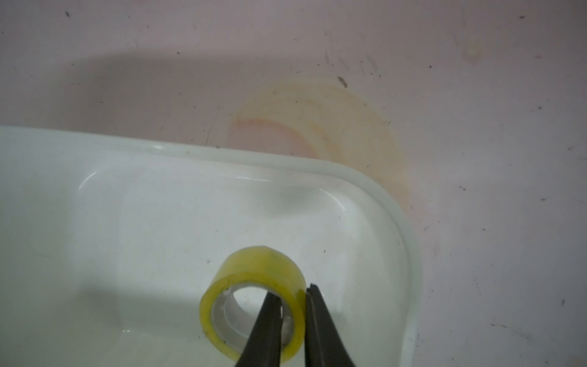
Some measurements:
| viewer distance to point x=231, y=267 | 8.7 centimeters |
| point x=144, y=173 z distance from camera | 16.3 centimeters |
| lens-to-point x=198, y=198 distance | 16.2 centimeters |
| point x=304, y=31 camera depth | 15.2 centimeters |
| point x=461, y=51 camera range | 14.8 centimeters |
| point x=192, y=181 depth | 16.1 centimeters |
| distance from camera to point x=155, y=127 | 16.2 centimeters |
